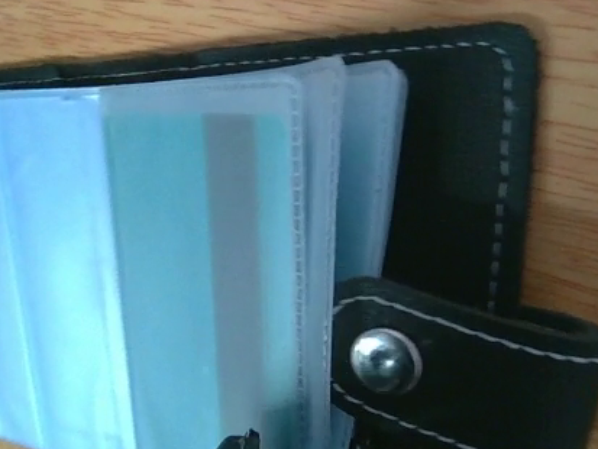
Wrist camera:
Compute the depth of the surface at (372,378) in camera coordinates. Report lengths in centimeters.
7.6 centimeters
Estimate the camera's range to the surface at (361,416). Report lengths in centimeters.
7.9 centimeters
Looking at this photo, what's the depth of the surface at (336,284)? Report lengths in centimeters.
8.2 centimeters
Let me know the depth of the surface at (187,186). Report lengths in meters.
0.101 meters
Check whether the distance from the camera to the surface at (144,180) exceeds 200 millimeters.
nope
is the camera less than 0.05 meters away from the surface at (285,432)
nope
